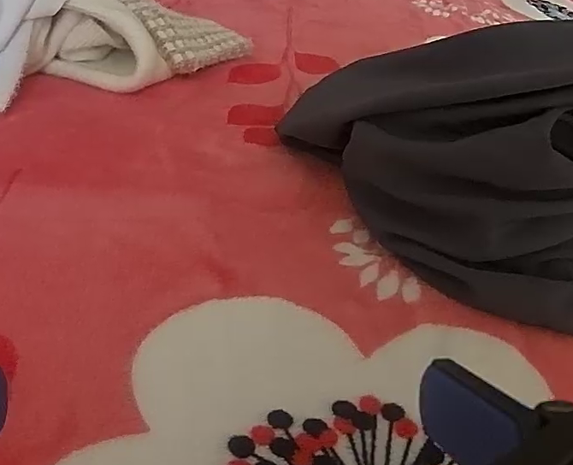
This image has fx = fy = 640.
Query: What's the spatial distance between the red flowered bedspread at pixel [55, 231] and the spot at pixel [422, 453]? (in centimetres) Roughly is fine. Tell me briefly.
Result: About 22 centimeters.
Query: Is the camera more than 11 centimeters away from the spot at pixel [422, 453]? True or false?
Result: true
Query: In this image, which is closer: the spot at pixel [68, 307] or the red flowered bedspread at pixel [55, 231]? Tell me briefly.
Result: The spot at pixel [68, 307] is the nearer one.
